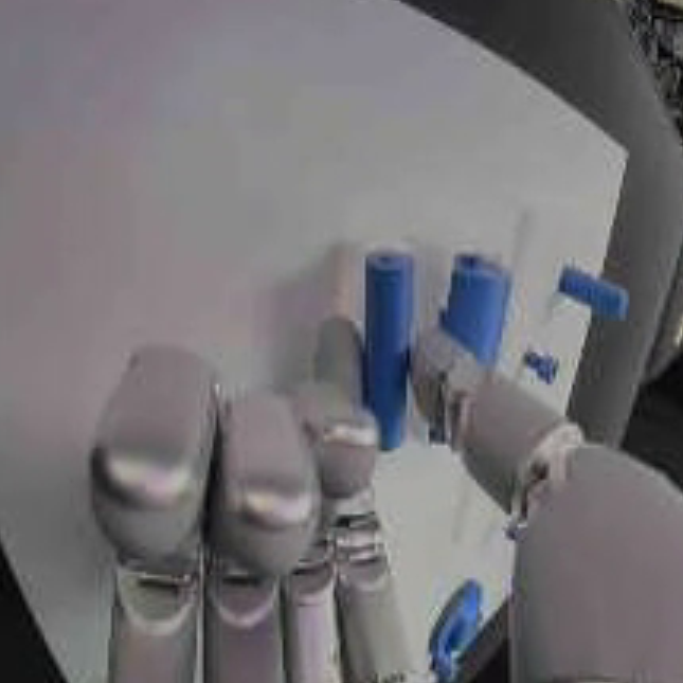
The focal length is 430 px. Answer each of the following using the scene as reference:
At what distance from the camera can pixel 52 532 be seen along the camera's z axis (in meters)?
0.103

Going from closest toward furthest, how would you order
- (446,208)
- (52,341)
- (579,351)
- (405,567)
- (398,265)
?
(52,341)
(398,265)
(446,208)
(405,567)
(579,351)

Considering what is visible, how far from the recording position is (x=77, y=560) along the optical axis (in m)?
0.110

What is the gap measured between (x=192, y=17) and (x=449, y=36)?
9.9 centimetres

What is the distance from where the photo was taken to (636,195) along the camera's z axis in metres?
0.335

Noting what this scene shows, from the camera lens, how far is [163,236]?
111 millimetres

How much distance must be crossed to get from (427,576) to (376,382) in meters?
0.160

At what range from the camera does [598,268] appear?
30.7cm

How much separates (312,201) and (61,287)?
76 millimetres

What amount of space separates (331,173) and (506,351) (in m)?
0.143

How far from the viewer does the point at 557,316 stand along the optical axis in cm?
27.2

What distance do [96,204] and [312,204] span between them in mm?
65

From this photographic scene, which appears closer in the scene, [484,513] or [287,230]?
[287,230]

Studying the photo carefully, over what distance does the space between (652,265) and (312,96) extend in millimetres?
507

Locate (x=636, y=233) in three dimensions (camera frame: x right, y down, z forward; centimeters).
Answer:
(29.4, -10.1, 36.3)

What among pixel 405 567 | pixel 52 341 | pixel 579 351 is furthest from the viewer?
pixel 579 351

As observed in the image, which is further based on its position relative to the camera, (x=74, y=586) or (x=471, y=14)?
(x=471, y=14)

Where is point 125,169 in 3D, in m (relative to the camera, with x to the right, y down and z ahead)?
(-0.055, -0.036, 0.100)

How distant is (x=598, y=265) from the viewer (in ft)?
1.004

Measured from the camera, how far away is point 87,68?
88 mm

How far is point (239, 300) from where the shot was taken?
12.9cm

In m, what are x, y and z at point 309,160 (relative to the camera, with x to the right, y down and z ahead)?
(-0.011, -0.046, 0.131)
